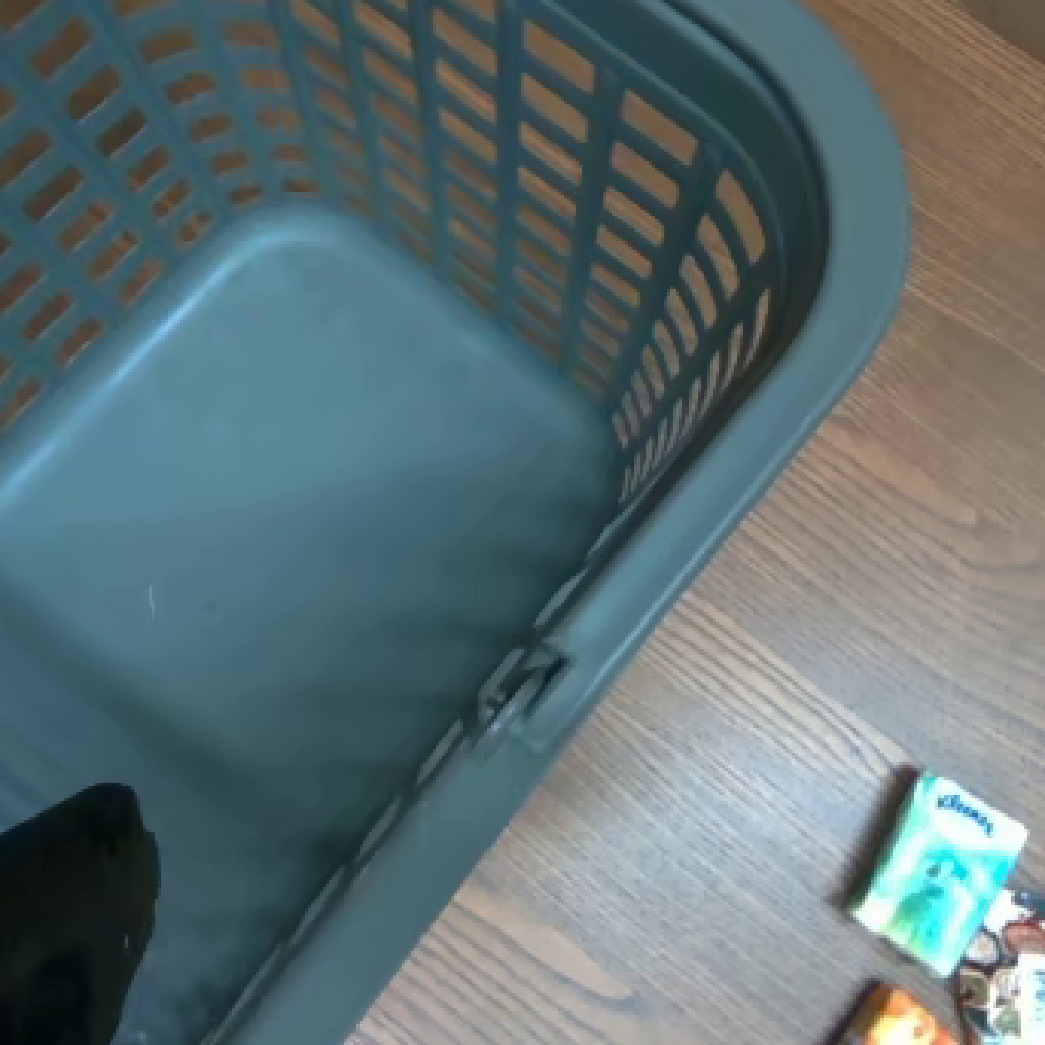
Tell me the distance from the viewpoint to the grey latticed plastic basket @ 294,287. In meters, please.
0.467 meters
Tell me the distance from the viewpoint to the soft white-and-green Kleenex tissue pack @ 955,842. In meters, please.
0.448 meters
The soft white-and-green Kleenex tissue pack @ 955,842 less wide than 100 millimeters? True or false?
true
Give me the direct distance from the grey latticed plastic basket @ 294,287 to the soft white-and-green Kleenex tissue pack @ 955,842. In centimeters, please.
40.0 centimeters
